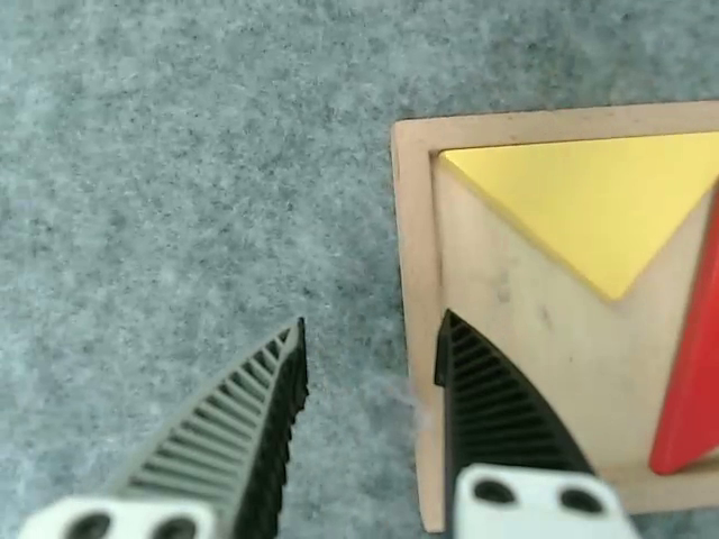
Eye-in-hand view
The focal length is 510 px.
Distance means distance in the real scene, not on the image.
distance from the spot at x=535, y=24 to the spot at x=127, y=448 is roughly 7.3 in
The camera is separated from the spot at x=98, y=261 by 6.2 in.
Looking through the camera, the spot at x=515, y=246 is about 6.2 in away.
